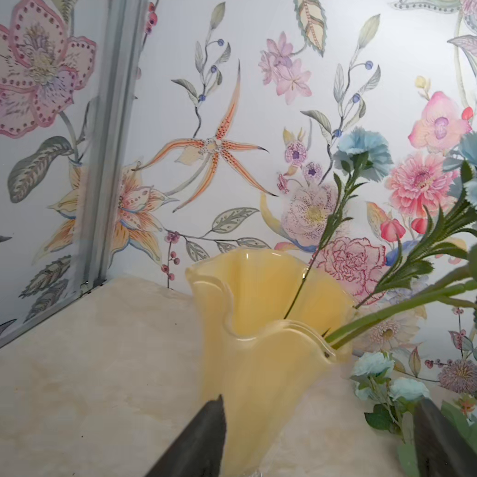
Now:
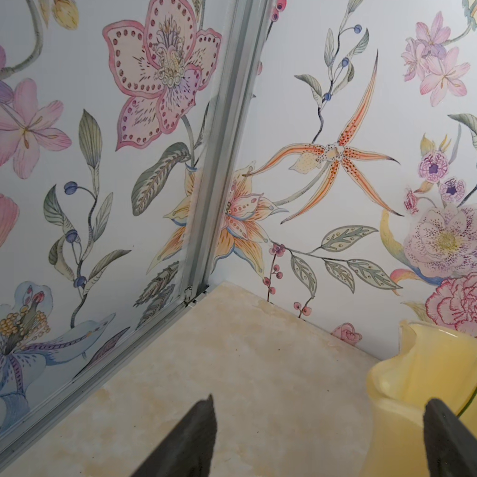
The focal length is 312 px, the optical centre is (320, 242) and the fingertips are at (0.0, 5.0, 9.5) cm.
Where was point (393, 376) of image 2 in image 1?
[212, 270]
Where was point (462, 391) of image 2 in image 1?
[287, 297]
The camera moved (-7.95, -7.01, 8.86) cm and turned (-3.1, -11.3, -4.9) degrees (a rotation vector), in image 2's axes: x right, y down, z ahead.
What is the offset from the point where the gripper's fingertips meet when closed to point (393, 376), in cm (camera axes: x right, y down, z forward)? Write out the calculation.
In image 1: (212, 270)
Lens distortion: small
Without the rotation = (212, 270) rotated by (3.1, 11.3, 4.9) degrees = (276, 246)
Shift in y = 246 - 376 = -130 px
Pixels from centre = 246 - 242 = 4 px
Depth = (focal length * move down - pixels from centre * move ahead) / shift = (312 * (-7.01) - 4 * 8.86) / (-130) = (-2187.12 - 35.44) / (-130) = -2222.56 / (-130) = 17.1 cm
Right of the camera ~ 4.1 cm
Down from the camera ~ 7.0 cm
Offset = (right, down, depth) - fingertips = (4.1, 7.0, 17.1) - (0.0, 5.0, 9.5) = (4.1, 2.0, 7.6) cm
If I closed now, would that point be between the fingertips? no
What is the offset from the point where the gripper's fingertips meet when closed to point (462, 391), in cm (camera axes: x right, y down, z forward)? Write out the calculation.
In image 1: (287, 297)
Lens distortion: small
Without the rotation = (287, 297) rotated by (3.1, 11.3, 4.9) degrees = (345, 279)
Shift in x = 345 - 462 = -117 px
Pixels from centre = 345 - 320 = 25 px
Depth = (focal length * move right - pixels from centre * move ahead) / shift = (312 * (-7.95) - 25 * 8.86) / (-117) = (-2480.4 - 221.5) / (-117) = -2701.9 / (-117) = 23.1 cm
Right of the camera ~ 10.5 cm
Down from the camera ~ 10.4 cm
Offset = (right, down, depth) - fingertips = (10.5, 10.4, 23.1) - (0.0, 5.0, 9.5) = (10.5, 5.4, 13.6) cm
If I closed now, would that point be between the fingertips? no
